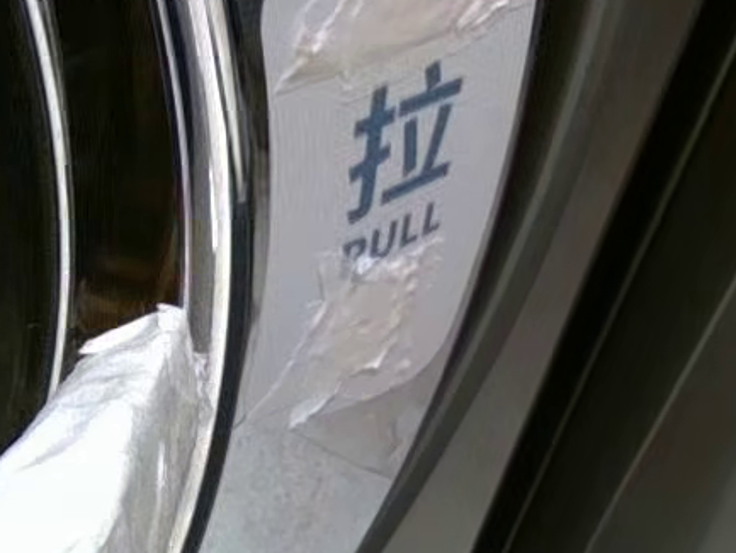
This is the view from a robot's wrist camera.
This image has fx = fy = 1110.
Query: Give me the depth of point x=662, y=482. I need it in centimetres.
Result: About 35 cm from the camera.
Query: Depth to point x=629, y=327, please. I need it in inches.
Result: Roughly 12 in.
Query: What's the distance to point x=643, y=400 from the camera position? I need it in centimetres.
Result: Close to 33 cm.
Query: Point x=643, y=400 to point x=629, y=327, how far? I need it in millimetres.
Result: 29 mm or so.
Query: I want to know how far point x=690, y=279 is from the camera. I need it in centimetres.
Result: Point x=690, y=279 sits about 30 cm away.
